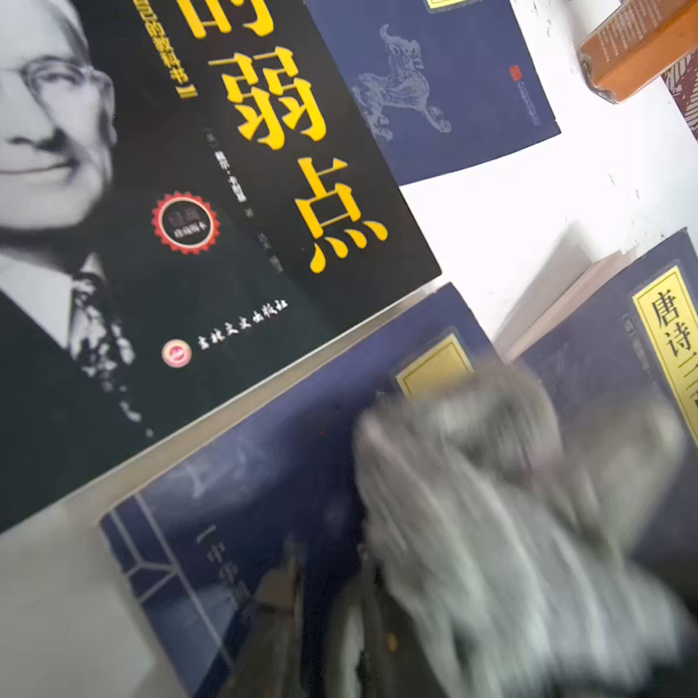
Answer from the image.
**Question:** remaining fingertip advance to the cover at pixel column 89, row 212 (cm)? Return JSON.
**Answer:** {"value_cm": 3.5}

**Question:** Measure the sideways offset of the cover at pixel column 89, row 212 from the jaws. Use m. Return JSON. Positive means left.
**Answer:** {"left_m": 0.056}

